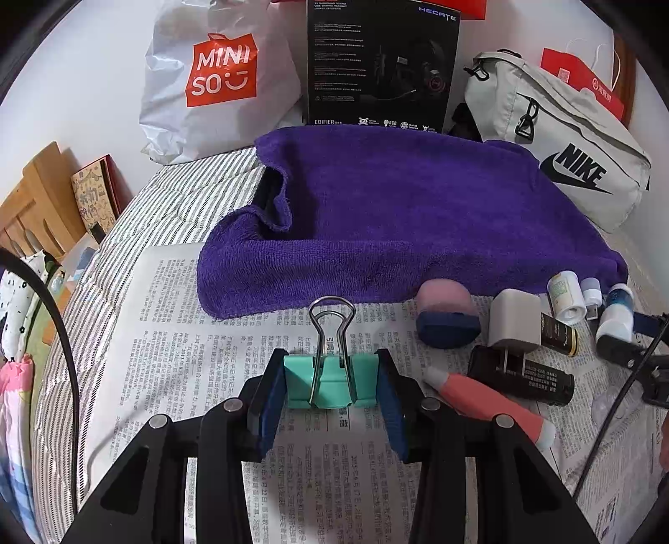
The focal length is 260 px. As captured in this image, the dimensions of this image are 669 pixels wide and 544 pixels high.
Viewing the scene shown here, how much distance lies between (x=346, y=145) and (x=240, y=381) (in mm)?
251

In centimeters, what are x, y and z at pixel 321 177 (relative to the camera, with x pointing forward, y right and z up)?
(22.8, -0.9, 10.7)

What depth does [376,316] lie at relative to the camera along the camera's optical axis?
14.3 cm

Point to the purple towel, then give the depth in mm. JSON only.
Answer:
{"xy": [397, 218], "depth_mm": 190}

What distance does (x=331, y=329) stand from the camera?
0.449ft

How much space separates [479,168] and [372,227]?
0.201 m

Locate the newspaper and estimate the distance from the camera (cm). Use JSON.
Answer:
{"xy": [175, 334], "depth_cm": 13.2}

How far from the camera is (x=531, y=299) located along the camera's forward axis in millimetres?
108

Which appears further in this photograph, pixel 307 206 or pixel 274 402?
pixel 307 206

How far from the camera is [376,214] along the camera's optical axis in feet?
0.632

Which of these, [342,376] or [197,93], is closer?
[342,376]

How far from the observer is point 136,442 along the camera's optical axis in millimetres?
49

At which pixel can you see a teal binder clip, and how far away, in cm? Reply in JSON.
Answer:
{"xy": [330, 383], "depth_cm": 10.6}

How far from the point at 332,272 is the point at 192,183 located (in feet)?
0.754

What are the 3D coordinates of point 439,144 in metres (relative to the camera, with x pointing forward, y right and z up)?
(0.251, 0.129, 0.174)

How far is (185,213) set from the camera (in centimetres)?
21.2

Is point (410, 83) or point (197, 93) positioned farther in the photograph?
point (410, 83)

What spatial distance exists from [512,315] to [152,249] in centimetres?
25.4

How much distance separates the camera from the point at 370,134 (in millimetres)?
247

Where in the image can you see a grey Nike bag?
(556,138)

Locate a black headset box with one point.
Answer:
(380,62)

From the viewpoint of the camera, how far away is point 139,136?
362 millimetres

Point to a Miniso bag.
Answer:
[213,79]
